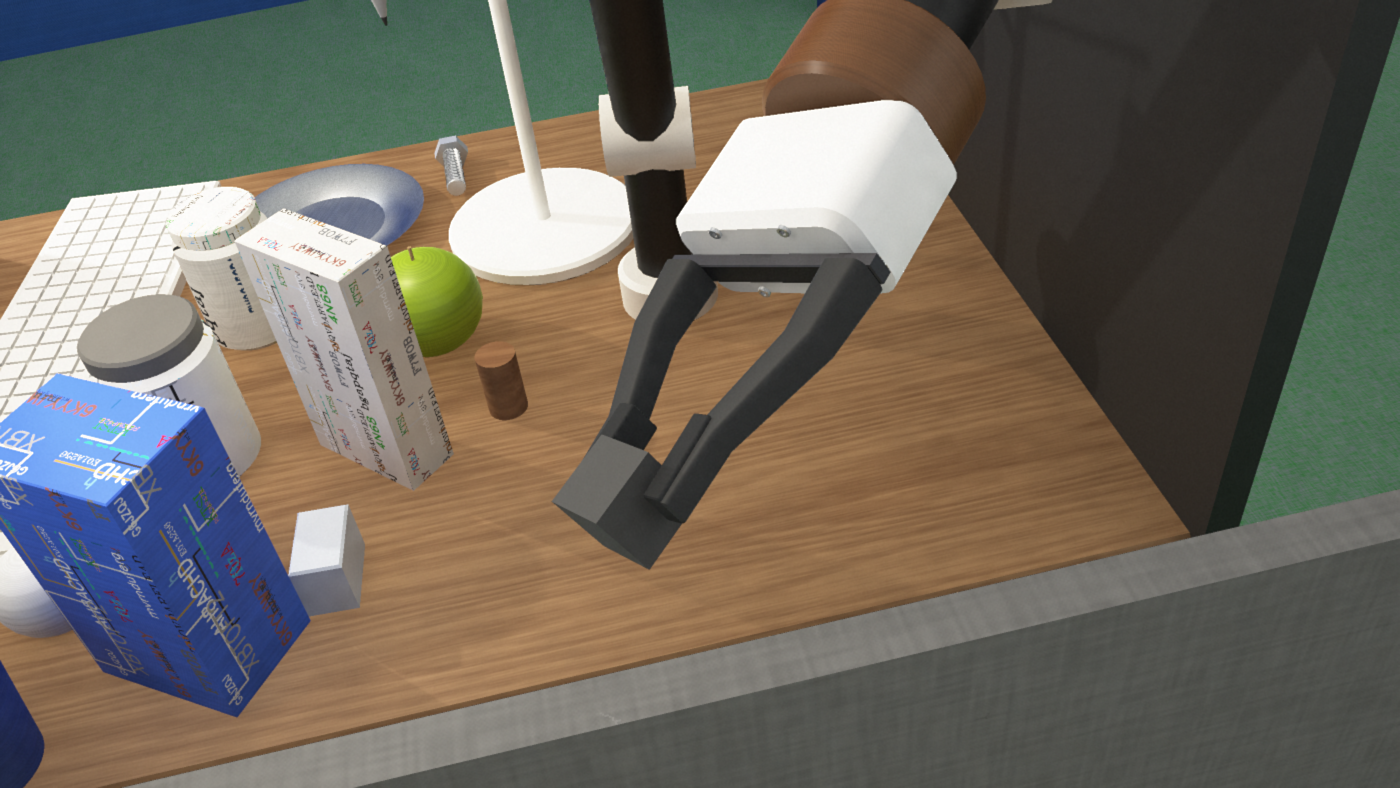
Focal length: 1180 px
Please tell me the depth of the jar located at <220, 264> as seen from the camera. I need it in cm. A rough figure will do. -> Around 81 cm.
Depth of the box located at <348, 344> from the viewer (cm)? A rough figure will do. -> Roughly 67 cm.
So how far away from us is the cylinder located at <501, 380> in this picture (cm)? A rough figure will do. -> I'd say 76 cm.
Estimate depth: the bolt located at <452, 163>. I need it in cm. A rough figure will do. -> Close to 100 cm.
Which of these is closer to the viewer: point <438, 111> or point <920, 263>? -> It's point <920, 263>.
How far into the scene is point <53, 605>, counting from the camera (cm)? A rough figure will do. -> About 65 cm from the camera.
